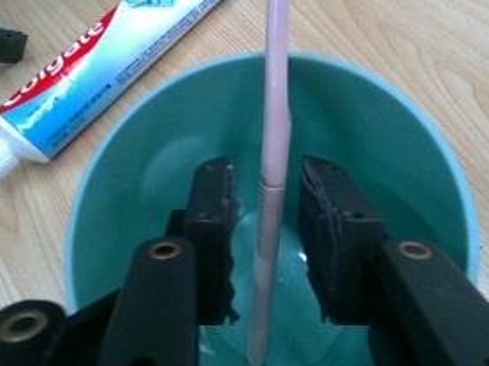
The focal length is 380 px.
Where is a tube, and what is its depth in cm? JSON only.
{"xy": [74, 88], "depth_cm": 20.6}
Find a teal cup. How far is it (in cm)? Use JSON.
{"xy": [361, 127], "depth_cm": 10.5}
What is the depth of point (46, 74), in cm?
20.5
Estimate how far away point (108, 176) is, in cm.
10.0
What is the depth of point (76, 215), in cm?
9.0
